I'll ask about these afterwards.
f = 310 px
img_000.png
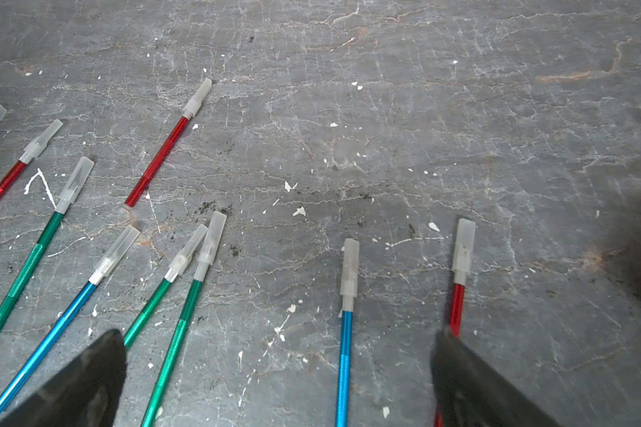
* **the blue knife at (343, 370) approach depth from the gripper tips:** 7.0 cm
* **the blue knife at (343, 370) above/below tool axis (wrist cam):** down 12.2 cm
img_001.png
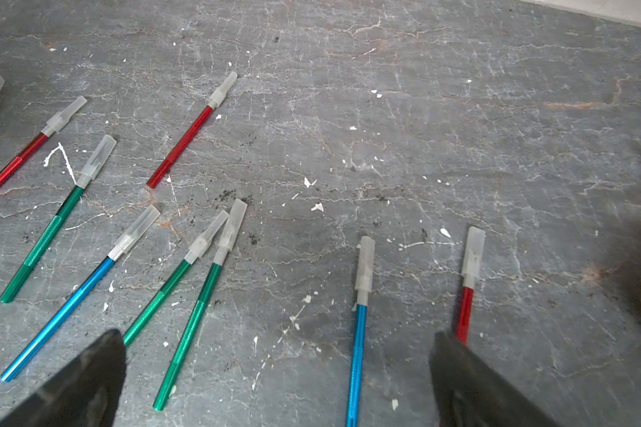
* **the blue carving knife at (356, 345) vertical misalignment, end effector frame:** down 11.9 cm
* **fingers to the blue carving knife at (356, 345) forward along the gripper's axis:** 8.5 cm
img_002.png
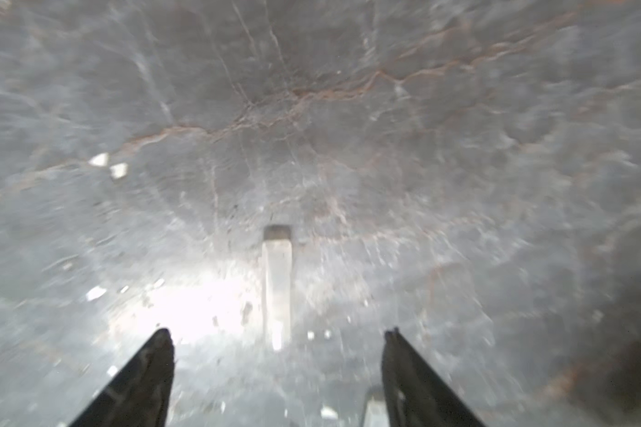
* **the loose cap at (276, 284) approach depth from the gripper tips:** 3.2 cm
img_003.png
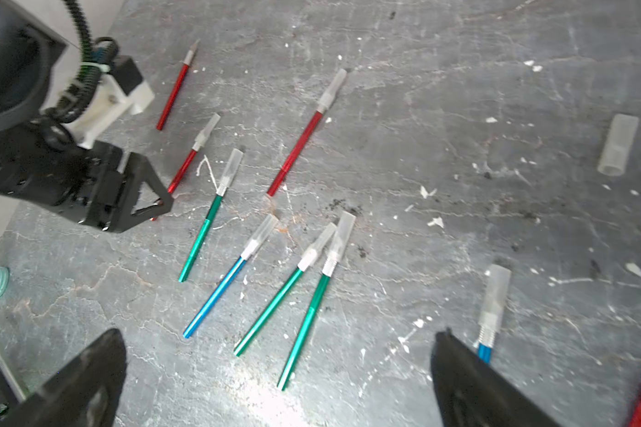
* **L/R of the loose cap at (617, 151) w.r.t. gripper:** right
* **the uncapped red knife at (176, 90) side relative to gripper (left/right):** left
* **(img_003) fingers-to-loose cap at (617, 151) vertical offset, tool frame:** up 0.5 cm
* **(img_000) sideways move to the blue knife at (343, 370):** right 4.1 cm
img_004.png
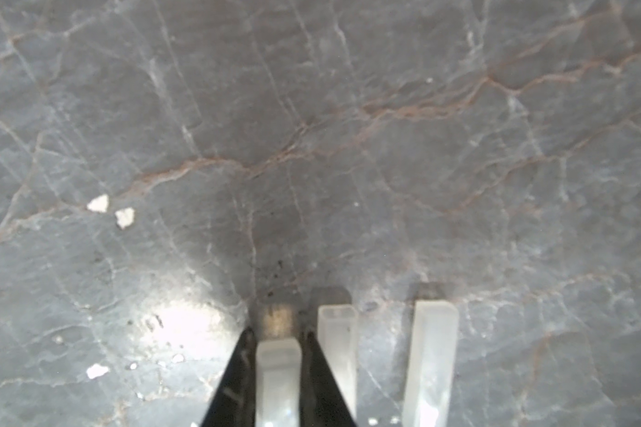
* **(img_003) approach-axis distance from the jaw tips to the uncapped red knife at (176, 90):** 35.9 cm
